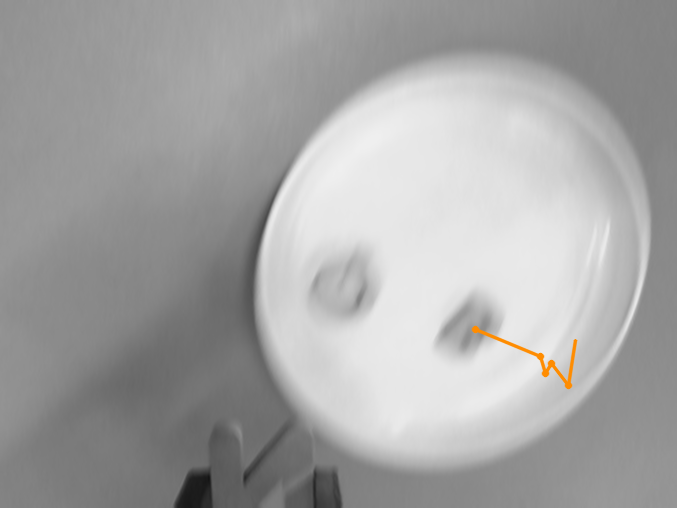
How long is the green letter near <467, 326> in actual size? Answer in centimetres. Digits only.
3.5
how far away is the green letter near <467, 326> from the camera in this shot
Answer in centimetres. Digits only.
28.6
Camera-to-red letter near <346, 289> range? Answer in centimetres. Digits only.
27.3
